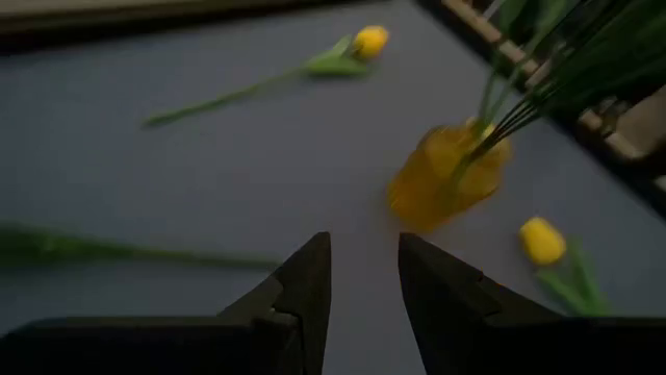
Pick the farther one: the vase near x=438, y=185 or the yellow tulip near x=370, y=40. yellow tulip
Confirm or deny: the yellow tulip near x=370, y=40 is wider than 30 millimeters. yes
